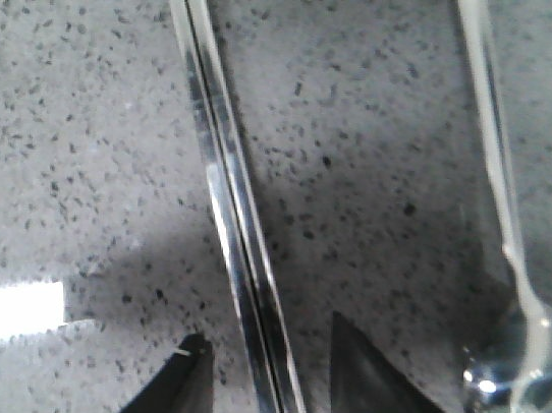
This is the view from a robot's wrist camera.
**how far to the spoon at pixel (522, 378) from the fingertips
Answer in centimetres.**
8.2 cm

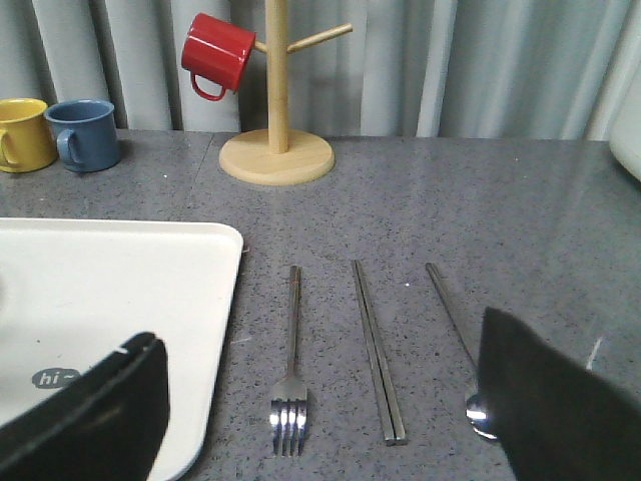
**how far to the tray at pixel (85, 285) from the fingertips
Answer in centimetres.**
37.0 cm

